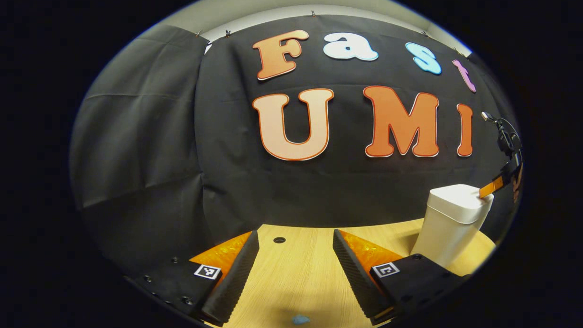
what depth is the surface at (225, 59) at
Answer in a sentence. Answer: The depth is 63 cm.
Give me the range from the camera to the surface at (240, 66). Tell me briefly. Answer: About 63 cm.
depth from camera for the surface at (292, 165)
Tell me briefly. Answer: 65 cm, roughly.
Tell me the distance between the surface at (292, 165) and the surface at (276, 237). Tell me briefly. Answer: Approximately 36 cm.
